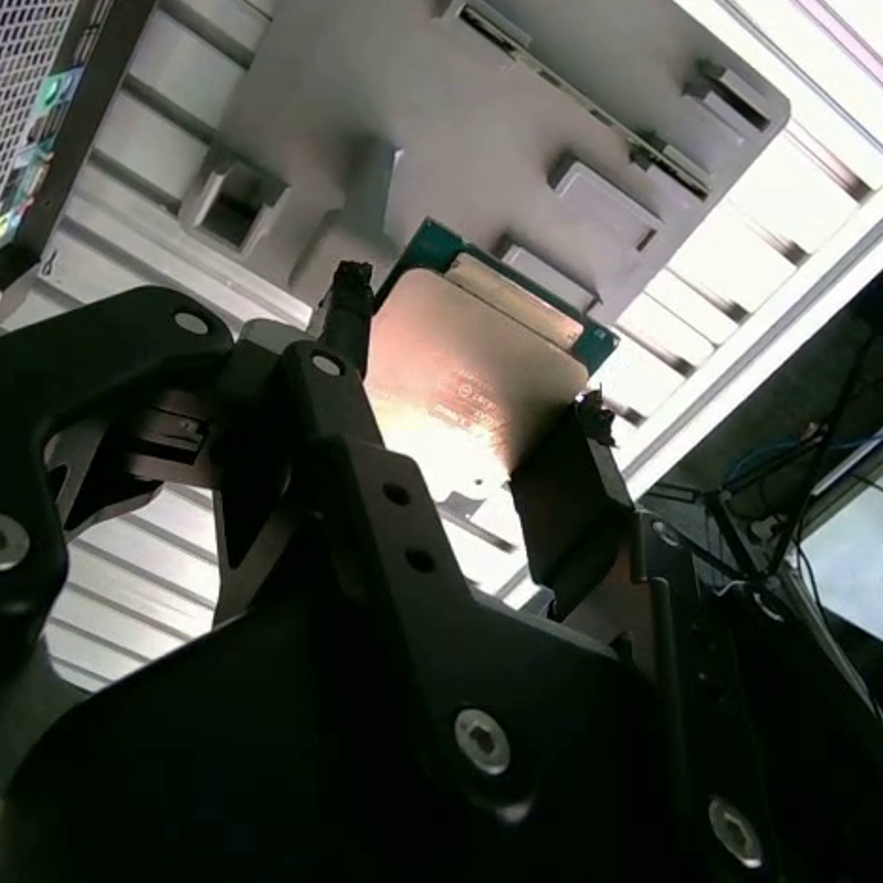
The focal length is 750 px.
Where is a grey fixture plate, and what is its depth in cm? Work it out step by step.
Location: (361, 61)
Edge pixels: (230, 105), (749, 162)
Size in the image = √((749 − 230)² + (162 − 105)²) = 522 px
True size ≈ 24.3 cm
Distance = focal length × true size ÷ size in the image = 750 × 24.3 ÷ 522 = 34.9 cm
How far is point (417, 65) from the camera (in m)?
0.331
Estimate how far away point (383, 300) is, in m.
0.137
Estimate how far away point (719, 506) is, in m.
1.354
